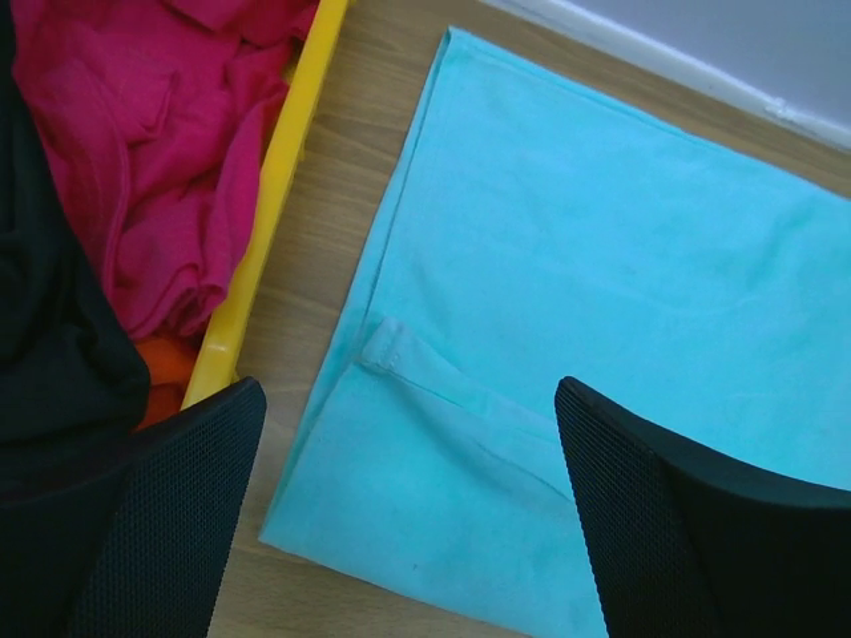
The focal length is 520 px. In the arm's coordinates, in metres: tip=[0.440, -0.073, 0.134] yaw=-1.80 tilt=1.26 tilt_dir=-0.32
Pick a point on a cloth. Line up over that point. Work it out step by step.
Cloth: at (560, 235)
Where the gripper would land: (356, 447)
Offset right in the image ≈ 0.118 m
Offset up in the image ≈ 0.131 m
Image right, in the arm's axes = (cos(yaw), sin(yaw)) = (cos(-1.80), sin(-1.80)) = (-0.227, -0.974)
Image up, in the arm's axes = (-sin(yaw), cos(yaw)) = (0.974, -0.227)
Move = offset right × image right + offset up × image up = 0.118 × (-0.227, -0.974) + 0.131 × (0.974, -0.227) = (0.101, -0.145) m
Goal = tip + move = (0.440, -0.073) + (0.101, -0.145) = (0.541, -0.218) m
Length of the move = √(0.101² + (-0.145)²) = 0.177 m
Lined up before the move (within 0.02 m)? 0.177 ≥ 0.02, so no
